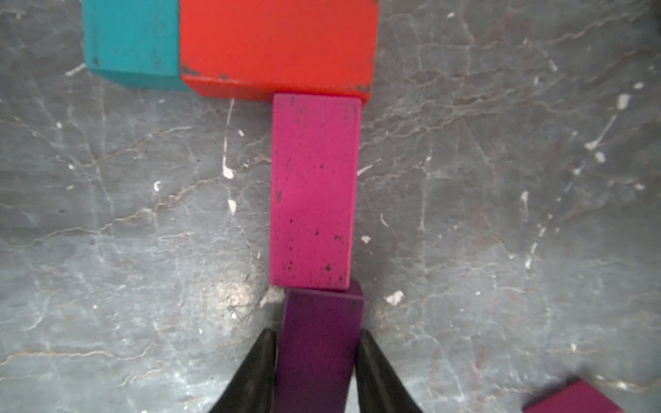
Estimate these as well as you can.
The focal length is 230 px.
Tell me if the magenta block at (314,189) would slide into a 1.1 cm opening without touching the sides. Return JSON.
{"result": false}
Say how far the teal block at (132,39) is from the purple block at (318,350). Use cm. Return JSON.
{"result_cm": 11.0}
